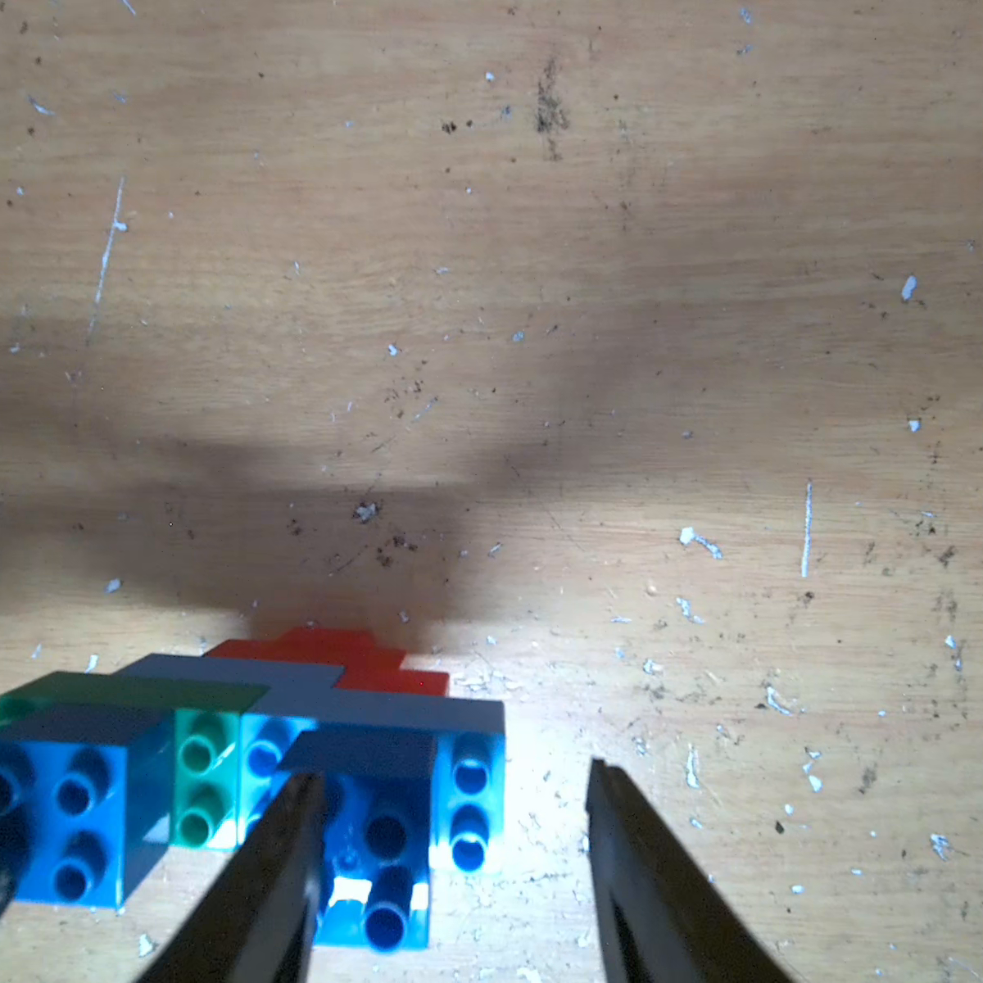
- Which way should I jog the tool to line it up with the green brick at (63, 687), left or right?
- Left.
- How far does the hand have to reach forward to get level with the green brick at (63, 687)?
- Roughly 3.4 centimetres.
